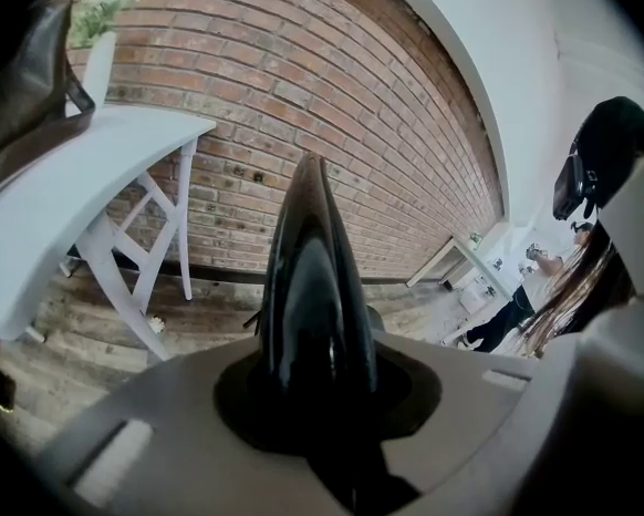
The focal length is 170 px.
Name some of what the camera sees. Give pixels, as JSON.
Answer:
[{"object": "white table", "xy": [71, 176]}, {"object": "glossy black blade", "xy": [309, 286]}, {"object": "brick wall", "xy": [303, 78]}]

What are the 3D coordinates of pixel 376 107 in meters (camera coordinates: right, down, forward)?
(0.197, -0.537, 0.450)

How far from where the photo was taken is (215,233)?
633 millimetres

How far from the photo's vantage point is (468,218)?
1267 mm

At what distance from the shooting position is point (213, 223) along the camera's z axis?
597 millimetres

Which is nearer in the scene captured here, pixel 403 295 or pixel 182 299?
pixel 182 299

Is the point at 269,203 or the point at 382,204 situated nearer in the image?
the point at 269,203

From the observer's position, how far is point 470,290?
8.072 ft

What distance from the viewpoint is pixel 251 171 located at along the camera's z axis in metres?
0.506

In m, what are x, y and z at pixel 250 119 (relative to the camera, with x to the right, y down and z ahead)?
(-0.217, -0.413, 0.383)

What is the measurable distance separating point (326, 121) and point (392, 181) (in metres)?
0.425

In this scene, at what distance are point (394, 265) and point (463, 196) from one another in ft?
2.580

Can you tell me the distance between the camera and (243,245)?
0.730 meters

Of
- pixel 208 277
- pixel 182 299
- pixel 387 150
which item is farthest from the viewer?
pixel 208 277

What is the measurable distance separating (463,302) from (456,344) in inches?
49.81

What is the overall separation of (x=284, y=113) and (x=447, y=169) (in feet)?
3.038

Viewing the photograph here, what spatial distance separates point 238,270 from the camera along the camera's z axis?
0.837 m

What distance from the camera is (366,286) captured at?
1.412 meters
